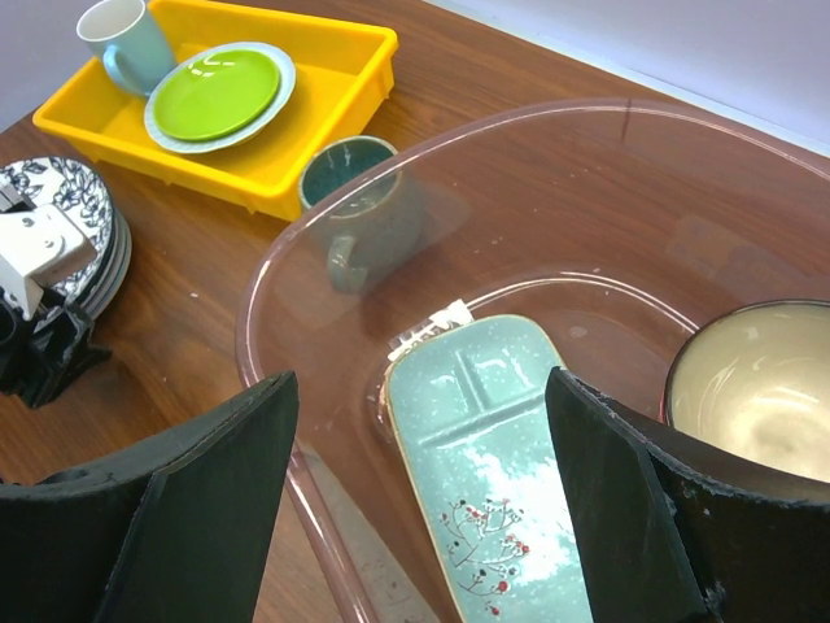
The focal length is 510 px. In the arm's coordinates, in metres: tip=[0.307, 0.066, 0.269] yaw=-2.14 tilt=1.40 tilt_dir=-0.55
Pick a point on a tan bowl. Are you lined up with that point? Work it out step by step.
Tan bowl: pixel (747, 386)
Spot straight below the gripper: (477, 513)
Offset right in the picture: about 0.162 m
Offset up in the picture: about 0.050 m
Picture right, in the arm's axes = (cos(yaw), sin(yaw)) = (cos(-2.14), sin(-2.14)) = (-0.539, -0.842)
Picture up, in the arm's axes = (-sin(yaw), cos(yaw)) = (0.842, -0.539)
Move = offset right * picture right + offset up * picture up = 0.162 * (-0.539, -0.842) + 0.050 * (0.842, -0.539) = (-0.045, -0.163) m
Goal = tip + move = (0.307, 0.066) + (-0.045, -0.163) = (0.262, -0.097) m
Distance to move = sqrt((-0.045)^2 + (-0.163)^2) = 0.169 m
Lined up (within 0.02 m)? 0.169 >= 0.02, so no
